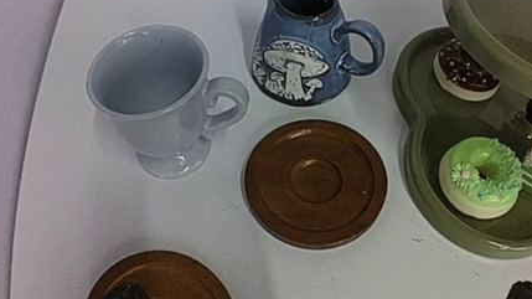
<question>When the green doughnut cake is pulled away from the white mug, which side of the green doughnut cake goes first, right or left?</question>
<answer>Right.</answer>
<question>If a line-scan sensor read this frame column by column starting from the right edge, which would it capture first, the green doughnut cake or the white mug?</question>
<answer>The green doughnut cake.</answer>
